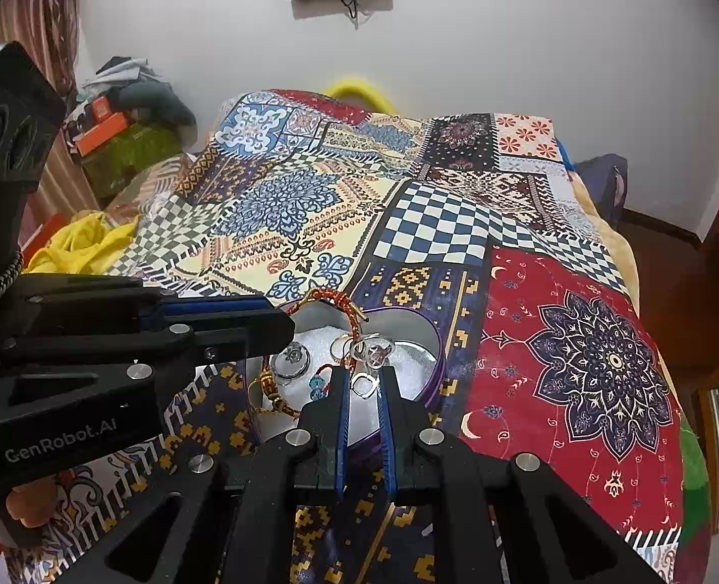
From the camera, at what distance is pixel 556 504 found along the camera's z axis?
0.049 m

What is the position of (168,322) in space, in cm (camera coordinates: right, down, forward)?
(-6.7, 1.0, 9.5)

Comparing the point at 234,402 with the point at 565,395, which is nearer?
the point at 565,395

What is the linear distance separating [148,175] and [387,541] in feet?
4.171

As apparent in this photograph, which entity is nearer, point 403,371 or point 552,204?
point 403,371

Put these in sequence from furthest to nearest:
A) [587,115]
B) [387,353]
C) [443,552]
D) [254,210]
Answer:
[587,115], [254,210], [387,353], [443,552]

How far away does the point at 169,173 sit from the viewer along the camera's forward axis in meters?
0.868

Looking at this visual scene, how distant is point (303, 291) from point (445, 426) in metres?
0.138

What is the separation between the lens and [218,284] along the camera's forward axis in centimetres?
22.5

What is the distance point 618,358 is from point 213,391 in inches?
10.06

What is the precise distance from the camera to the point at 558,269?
0.687 ft

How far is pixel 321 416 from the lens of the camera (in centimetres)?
8.9

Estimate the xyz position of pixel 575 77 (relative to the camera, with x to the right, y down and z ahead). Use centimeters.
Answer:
(87.8, -88.0, 80.7)

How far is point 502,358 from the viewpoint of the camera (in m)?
0.158

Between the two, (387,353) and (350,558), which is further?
(387,353)

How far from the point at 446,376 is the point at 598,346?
0.102 meters

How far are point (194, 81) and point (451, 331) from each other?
1743 millimetres

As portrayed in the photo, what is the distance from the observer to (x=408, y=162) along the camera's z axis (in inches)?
19.18

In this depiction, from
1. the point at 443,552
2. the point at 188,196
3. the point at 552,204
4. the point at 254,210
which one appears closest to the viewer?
the point at 443,552

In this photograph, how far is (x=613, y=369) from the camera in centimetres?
13.4

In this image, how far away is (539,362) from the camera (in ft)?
0.494

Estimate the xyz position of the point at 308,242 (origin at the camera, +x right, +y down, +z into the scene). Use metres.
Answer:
(-0.042, -0.041, 0.254)

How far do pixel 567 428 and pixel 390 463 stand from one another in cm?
11.0
